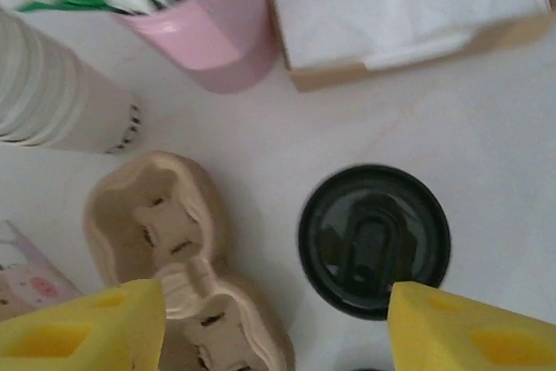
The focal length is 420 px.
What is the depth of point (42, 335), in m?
0.071
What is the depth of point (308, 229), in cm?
25.0
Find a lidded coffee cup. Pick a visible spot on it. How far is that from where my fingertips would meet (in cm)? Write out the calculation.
Where the fingertips would meet: at (277, 301), depth ≈ 9.4 cm
Lidded coffee cup: at (374, 238), depth ≈ 23.4 cm
Ahead = object depth - fingertip depth = 23.4 - 9.4 = 14.0 cm
Right of the fingertips ≈ 5.6 cm
Down from the fingertips ≈ 1.5 cm
Total distance = sqrt(ahead^2 + right^2 + down^2) = sqrt(14.0^2 + 5.6^2 + 1.5^2) = 15.2 cm
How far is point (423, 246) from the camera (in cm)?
23.2
